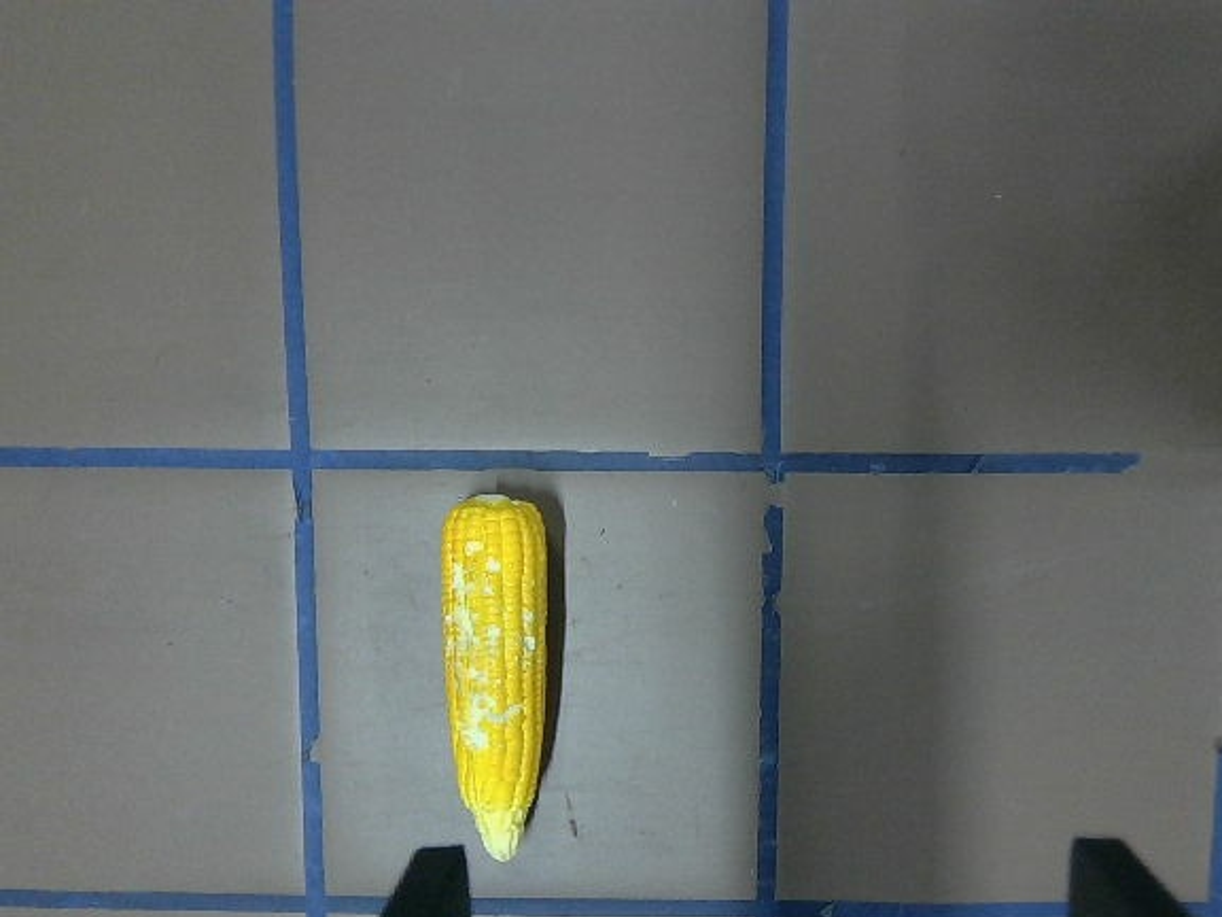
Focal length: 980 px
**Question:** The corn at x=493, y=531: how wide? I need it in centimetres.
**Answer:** 4.7

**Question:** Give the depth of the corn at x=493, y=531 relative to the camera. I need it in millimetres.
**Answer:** 461

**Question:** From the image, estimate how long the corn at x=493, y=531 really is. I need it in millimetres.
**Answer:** 188

